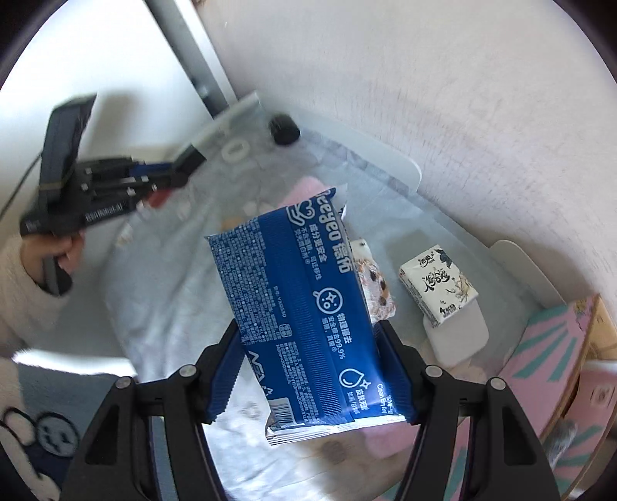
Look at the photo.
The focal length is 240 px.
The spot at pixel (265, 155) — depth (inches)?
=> 11.1 in
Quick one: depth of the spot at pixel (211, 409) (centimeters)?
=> 6.3 cm
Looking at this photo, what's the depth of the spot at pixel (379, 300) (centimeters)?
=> 17.6 cm
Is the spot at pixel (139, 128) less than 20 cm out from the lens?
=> no
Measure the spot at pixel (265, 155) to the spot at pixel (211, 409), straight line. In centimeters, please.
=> 28.8 cm
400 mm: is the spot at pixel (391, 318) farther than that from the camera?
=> no
